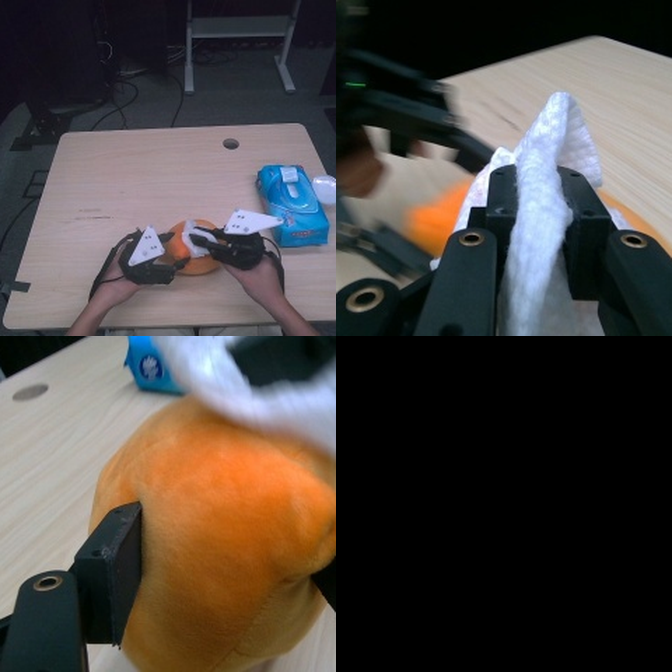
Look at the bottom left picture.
Checking: how far is the plush toy @ column 231, row 546 from my camera right now in meters?
Answer:
About 0.073 meters
Point column 329, row 565 closer than point column 98, row 447? Answer yes or no.
Answer:
Yes
Measure the straight-line distance from point column 98, row 447 to the plush toy @ column 231, row 546. (in meters)
Answer:
About 0.263 meters
Where along the depth axis is point column 145, row 410, counting from the camera in meters?
Answer:
About 0.347 meters
What's the distance from my viewpoint to point column 252, row 420 in meters?
Answer:
About 0.083 meters
